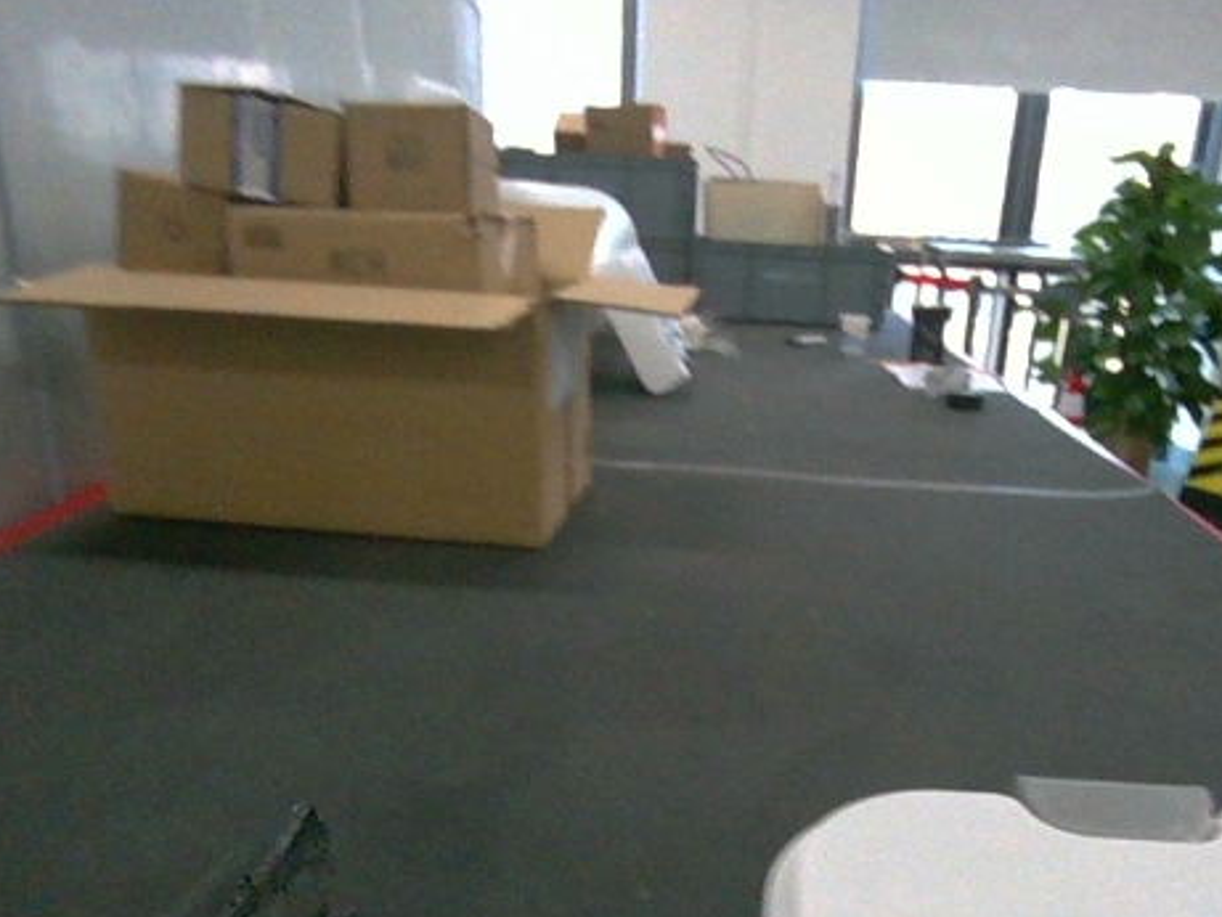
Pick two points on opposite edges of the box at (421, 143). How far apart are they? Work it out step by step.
True size ~ 9.5 cm
Edges: (421, 104), (421, 210)
Apparent size = 210 - 104 = 106 px
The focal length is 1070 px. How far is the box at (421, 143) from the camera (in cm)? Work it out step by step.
Depth = focal length * true size / apparent size = 1070 * 9.5 / 106 = 95.9 cm
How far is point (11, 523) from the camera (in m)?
1.099
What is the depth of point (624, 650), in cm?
87.4
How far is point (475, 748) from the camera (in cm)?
71.3
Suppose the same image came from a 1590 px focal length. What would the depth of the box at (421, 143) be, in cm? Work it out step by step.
Depth = focal length * true size / apparent size = 1590 * 9.5 / 106 = 142.5 cm
